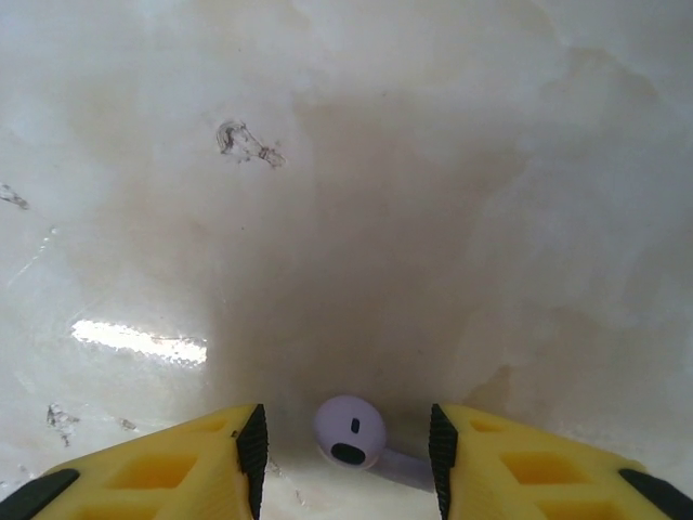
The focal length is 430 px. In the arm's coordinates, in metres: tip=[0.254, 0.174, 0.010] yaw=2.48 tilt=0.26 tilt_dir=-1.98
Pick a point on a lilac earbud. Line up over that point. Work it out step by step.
Lilac earbud: at (348, 425)
Spot straight below the gripper: (349, 425)
Offset right in the picture ≈ 0.000 m
Offset up in the picture ≈ 0.001 m
Picture right, in the arm's axes = (cos(yaw), sin(yaw)) = (cos(2.48), sin(2.48)) = (-0.789, 0.614)
Picture up, in the arm's axes = (-sin(yaw), cos(yaw)) = (-0.614, -0.789)
Move = offset right · picture right + offset up · picture up = 0.000 · (-0.789, 0.614) + 0.001 · (-0.614, -0.789) = (-0.001, -0.001) m
Target = tip + move = (0.254, 0.174) + (-0.001, -0.001) = (0.253, 0.173) m
Length of the move = √((-0.001)² + (-0.001)²) = 0.001 m
Lined up before moving (within 0.02 m)? 0.001 < 0.02, so yes
